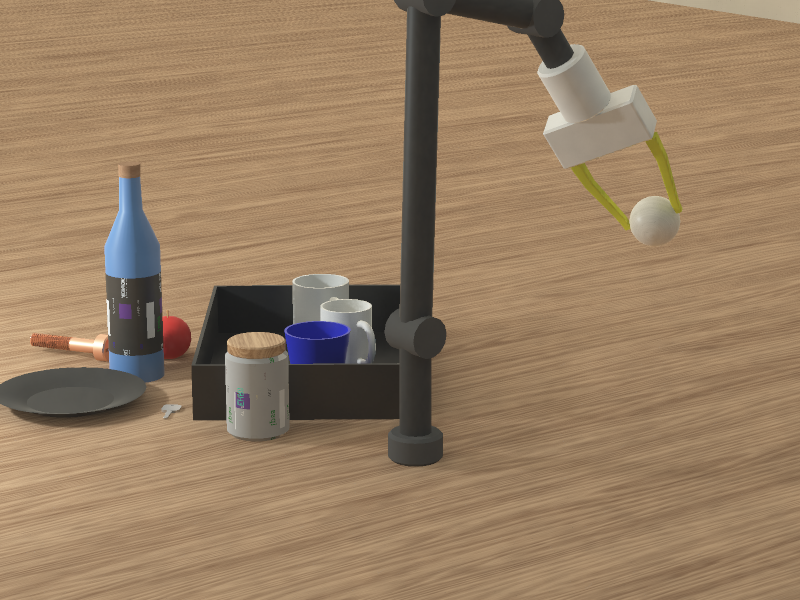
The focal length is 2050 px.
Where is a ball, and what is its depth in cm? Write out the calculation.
Pixel: (654, 221)
Edges: (640, 201), (667, 241)
Span in the image = √((667 − 640)² + (241 − 201)²) = 48 px
Real span ≈ 6.4 cm
Distance = focal length × real span ÷ span in the image = 2050 × 6.4 ÷ 48 = 273.3 cm
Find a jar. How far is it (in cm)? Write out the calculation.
Pixel: (257, 386)
Edges: (256, 332), (258, 440)
Span in the image = √((258 − 256)² + (440 − 332)²) = 108 px
Real span ≈ 13.7 cm
Distance = focal length × real span ÷ span in the image = 2050 × 13.7 ÷ 108 = 260.0 cm
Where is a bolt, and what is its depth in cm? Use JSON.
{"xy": [74, 344], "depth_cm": 293.3}
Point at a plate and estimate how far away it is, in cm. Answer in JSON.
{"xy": [70, 391], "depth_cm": 278.1}
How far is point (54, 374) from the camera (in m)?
2.820
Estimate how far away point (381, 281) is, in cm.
335.2
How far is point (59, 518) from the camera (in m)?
2.342
